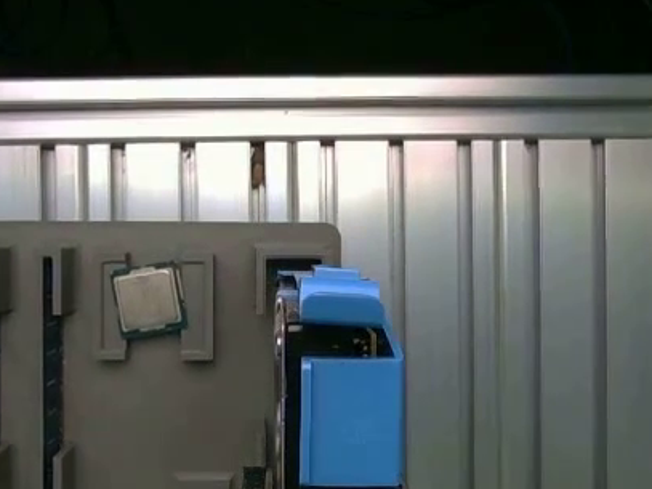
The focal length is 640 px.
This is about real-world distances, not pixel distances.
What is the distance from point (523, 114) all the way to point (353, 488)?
301mm

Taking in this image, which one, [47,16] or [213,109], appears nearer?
[213,109]

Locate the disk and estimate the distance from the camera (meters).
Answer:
(348, 409), 0.120 meters

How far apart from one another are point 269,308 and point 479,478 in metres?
0.16

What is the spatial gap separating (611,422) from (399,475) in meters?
0.31

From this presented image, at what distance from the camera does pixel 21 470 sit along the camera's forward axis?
0.34 metres

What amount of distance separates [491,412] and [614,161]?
16.5 cm

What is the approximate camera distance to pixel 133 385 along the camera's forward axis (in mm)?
348

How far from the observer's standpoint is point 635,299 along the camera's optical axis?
0.38m

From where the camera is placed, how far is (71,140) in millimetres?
354

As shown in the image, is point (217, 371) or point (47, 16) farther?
point (47, 16)

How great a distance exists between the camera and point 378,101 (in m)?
0.37

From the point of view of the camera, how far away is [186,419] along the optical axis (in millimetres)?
351

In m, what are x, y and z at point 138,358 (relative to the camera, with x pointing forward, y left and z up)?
(0.348, 0.105, -0.064)

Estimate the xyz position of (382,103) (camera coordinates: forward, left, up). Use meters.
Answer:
(0.369, -0.032, 0.081)

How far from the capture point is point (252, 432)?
0.35 m

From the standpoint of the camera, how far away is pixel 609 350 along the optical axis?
0.38 metres

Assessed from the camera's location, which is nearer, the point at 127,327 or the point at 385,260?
the point at 127,327
